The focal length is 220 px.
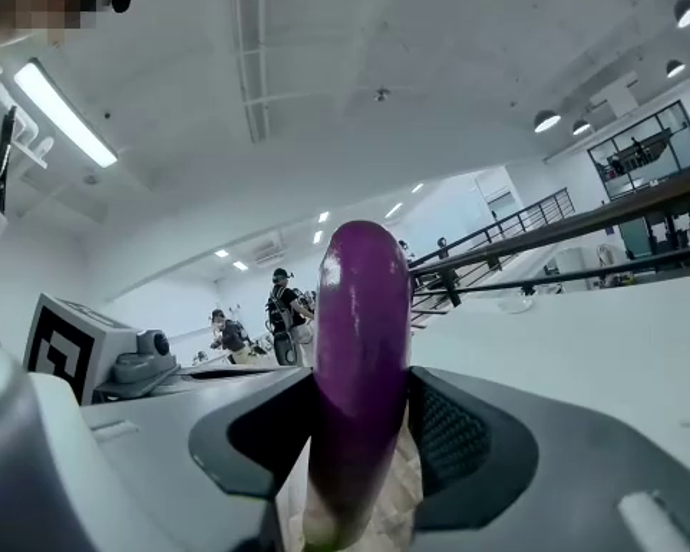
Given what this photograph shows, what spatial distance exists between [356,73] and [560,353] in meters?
3.11

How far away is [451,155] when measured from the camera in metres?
3.21

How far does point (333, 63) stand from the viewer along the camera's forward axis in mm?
1792

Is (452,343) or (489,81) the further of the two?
(489,81)

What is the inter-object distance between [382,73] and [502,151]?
10.810 feet

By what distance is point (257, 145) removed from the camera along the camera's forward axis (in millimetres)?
2497

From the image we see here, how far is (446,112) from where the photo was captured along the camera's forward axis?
3.00m

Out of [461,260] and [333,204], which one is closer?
[461,260]

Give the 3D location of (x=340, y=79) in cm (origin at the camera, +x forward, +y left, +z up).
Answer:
(203.2, 10.4, 233.9)

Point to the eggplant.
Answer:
(363,331)

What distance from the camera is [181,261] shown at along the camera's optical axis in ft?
7.56

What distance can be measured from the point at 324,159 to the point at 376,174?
76.7 cm

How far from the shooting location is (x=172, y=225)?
2314 millimetres

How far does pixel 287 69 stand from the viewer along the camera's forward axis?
1.71 m

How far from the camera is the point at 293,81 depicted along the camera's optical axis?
6.169 ft

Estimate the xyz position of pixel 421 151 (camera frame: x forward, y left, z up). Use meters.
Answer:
(3.048, -1.204, 2.023)

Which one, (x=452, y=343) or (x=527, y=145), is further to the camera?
(x=527, y=145)

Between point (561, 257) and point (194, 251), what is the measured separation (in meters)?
8.90
